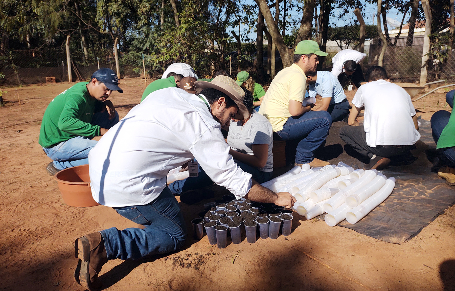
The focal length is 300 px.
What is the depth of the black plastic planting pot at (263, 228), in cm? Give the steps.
Edges: (263, 216), (262, 238)
Real size ~ 19.4 cm
Size in the image = sqrt((263 - 262)**2 + (238 - 216)**2) = 22 px
Distance = focal length * real size / size in the image = 300 * 19.4 / 22 = 264.5 cm
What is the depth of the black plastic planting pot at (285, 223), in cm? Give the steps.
Edges: (286, 213), (286, 235)
Real size ~ 19.3 cm
Size in the image = 235 - 213 = 22 px
Distance = focal length * real size / size in the image = 300 * 19.3 / 22 = 263.2 cm
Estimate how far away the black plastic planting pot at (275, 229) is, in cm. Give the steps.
Edges: (275, 216), (274, 239)
Real size ~ 19.7 cm
Size in the image = sqrt((275 - 274)**2 + (239 - 216)**2) = 23 px
Distance = focal length * real size / size in the image = 300 * 19.7 / 23 = 257.0 cm
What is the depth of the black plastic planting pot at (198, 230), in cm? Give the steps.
Edges: (197, 217), (197, 240)
Real size ~ 20.0 cm
Size in the image = 240 - 217 = 23 px
Distance = focal length * real size / size in the image = 300 * 20.0 / 23 = 260.9 cm
